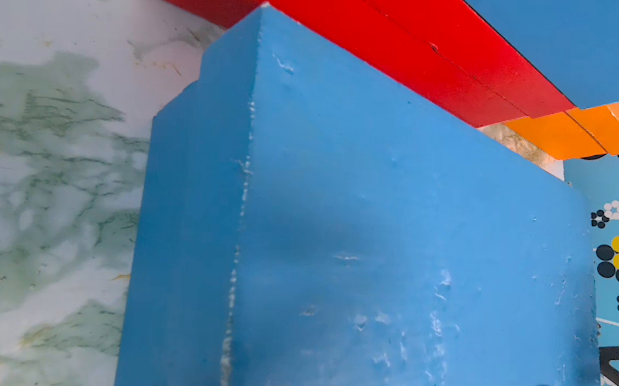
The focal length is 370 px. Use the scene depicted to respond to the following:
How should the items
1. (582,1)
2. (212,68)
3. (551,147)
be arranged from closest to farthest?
(212,68), (582,1), (551,147)

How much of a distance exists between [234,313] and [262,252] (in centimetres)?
1.7

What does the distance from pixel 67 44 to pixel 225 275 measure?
14.9cm

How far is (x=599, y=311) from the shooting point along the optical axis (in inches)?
25.27

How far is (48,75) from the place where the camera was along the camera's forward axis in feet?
0.59

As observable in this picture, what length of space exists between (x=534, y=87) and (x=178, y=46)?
0.843ft

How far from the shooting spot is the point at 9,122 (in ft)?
0.55

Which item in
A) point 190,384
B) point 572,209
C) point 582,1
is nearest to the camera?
point 190,384

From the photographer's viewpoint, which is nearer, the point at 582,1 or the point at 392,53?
the point at 582,1

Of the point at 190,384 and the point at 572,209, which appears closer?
the point at 190,384

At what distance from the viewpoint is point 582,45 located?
8.40 inches

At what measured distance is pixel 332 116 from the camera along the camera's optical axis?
0.411 ft

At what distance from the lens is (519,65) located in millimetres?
246

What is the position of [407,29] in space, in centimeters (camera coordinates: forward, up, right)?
(21.7, 9.1, 5.9)

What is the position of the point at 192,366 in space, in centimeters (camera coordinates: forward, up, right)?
(10.5, -4.5, -3.2)

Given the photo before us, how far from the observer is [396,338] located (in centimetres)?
13.5

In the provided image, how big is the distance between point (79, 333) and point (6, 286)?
0.03m

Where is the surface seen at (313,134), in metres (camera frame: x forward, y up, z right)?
(0.120, 0.018, 0.002)

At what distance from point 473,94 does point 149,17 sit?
0.24m

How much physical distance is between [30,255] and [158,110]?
86 millimetres

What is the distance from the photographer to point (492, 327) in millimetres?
181

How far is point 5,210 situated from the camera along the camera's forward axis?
6.50 inches

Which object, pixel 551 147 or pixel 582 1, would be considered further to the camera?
pixel 551 147
